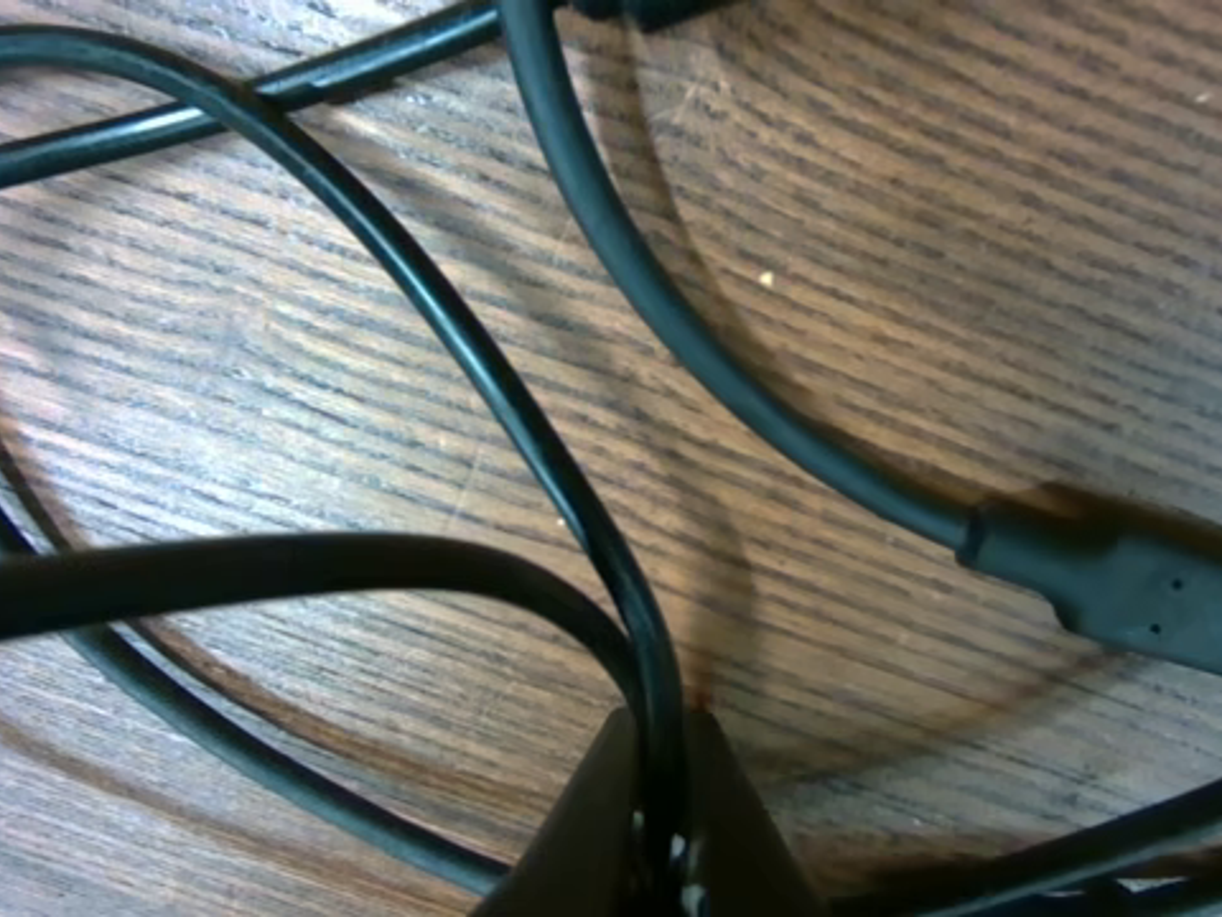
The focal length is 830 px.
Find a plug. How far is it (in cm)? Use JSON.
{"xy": [1169, 594], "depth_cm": 8.0}
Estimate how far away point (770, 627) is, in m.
0.090
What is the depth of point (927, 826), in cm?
9.8
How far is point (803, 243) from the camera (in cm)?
7.5
